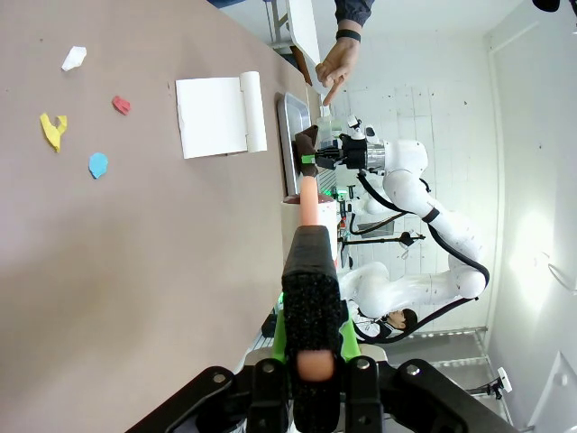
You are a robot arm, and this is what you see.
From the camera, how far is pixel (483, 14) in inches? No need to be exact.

96 inches from the camera.

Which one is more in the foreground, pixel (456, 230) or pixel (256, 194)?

Going with pixel (256, 194).

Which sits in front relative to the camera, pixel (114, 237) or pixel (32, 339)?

Should be pixel (32, 339).

